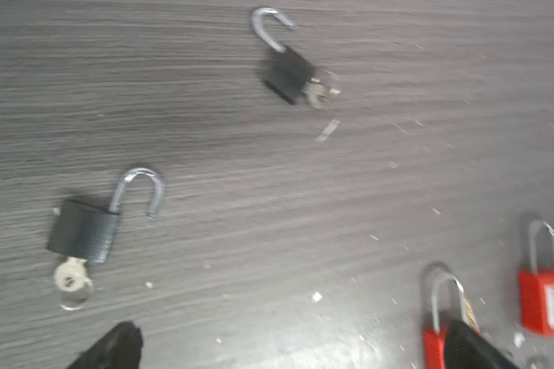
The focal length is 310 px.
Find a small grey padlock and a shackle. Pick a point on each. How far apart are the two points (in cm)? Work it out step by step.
Small grey padlock: pixel (292, 76), depth ≈ 22.7 cm
Shackle: pixel (133, 172), depth ≈ 20.4 cm
Difference in the image plane ≈ 12.2 cm
Depth difference = 22.7 − 20.4 = 2.3 cm
Straight-line distance = √(difference in the image plane² + depth difference²) = √(12.2² + 2.3²) = 12.4 cm
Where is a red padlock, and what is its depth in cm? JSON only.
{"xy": [544, 285], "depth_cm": 26.2}
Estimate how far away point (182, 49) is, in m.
0.221
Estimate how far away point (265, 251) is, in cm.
22.4
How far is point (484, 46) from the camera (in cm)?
29.3
